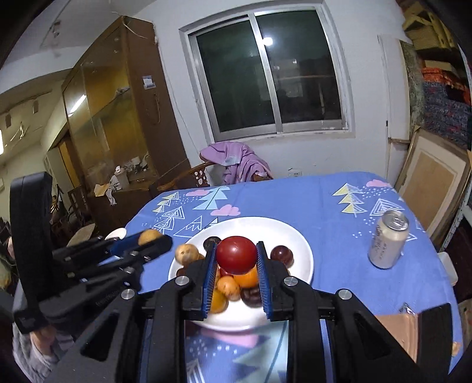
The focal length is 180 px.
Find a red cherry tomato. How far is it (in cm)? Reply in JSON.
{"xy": [236, 254], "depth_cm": 10.5}
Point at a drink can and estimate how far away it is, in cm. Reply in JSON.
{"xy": [391, 236], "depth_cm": 20.1}
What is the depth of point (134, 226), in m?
0.554
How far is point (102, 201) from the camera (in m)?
1.316
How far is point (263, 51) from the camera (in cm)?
102.3
